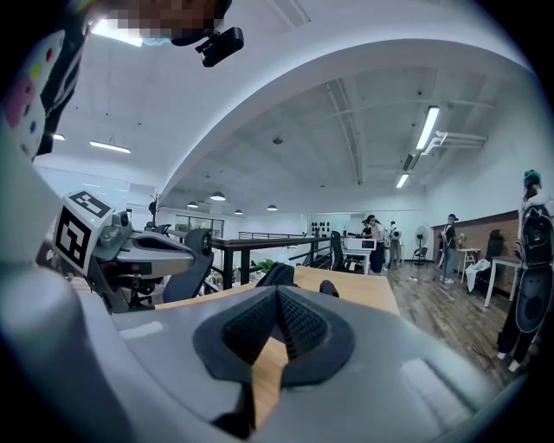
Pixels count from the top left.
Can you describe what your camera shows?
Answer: A fisheye view past grey gripper parts with dark textured jaws shows a light wooden table, another gripper-like device with black-and-white markers on the left, and several people standing in a bright white room with a wood-look floor.
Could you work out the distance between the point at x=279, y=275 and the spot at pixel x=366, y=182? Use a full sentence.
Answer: The distance separating the point at x=279, y=275 and the spot at pixel x=366, y=182 is roughly 20.7 feet.
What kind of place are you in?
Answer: A large indoor workspace
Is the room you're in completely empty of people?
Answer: No
